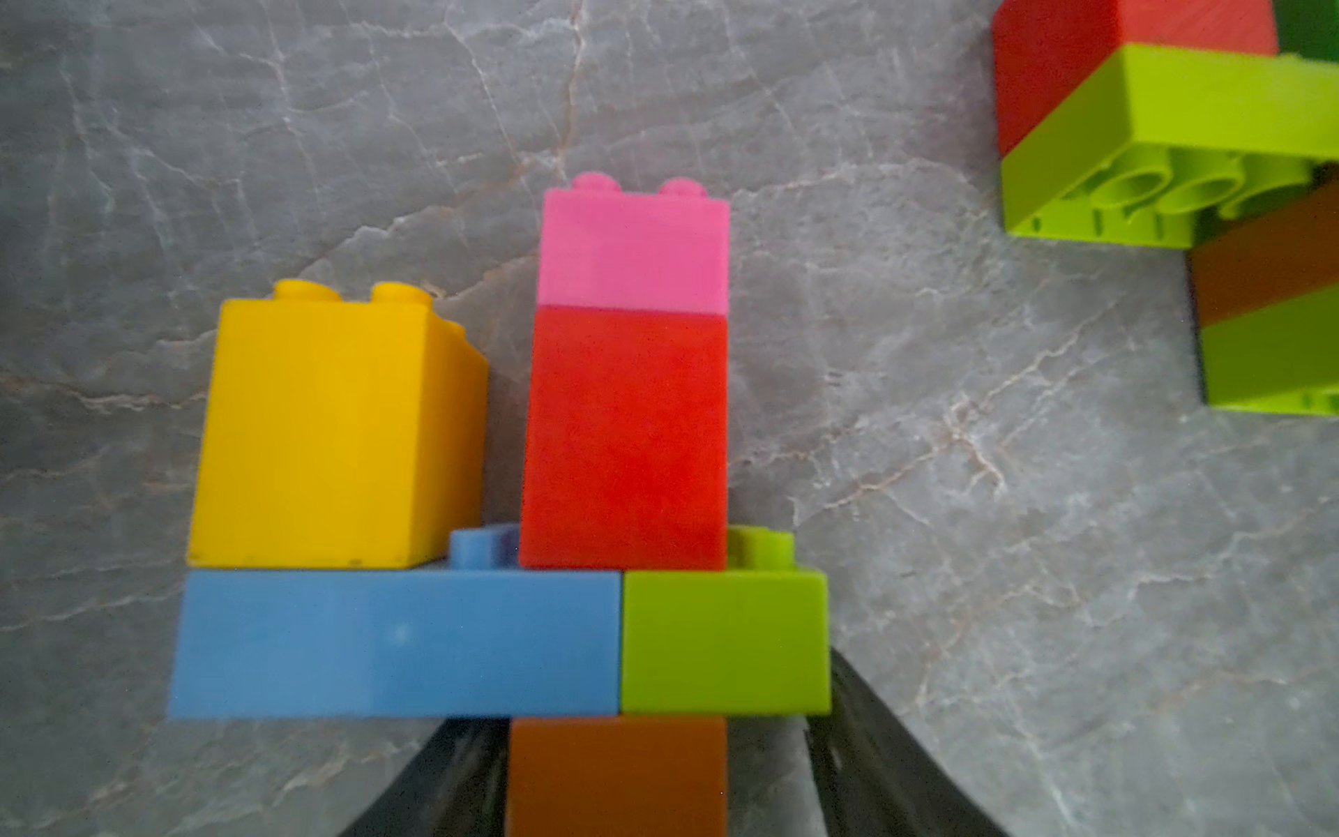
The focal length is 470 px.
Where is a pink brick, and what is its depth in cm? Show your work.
Position in the image: (630, 251)
Endpoints: (541, 237), (728, 247)
Apparent size = sqrt((728 - 541)^2 + (247 - 237)^2) = 187 px
Actual size ≈ 3.1 cm
Depth = focal length * actual size / apparent size = 470 * 3.1 / 187 = 7.8 cm
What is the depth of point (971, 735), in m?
0.10
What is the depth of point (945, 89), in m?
0.12
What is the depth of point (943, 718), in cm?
10.1
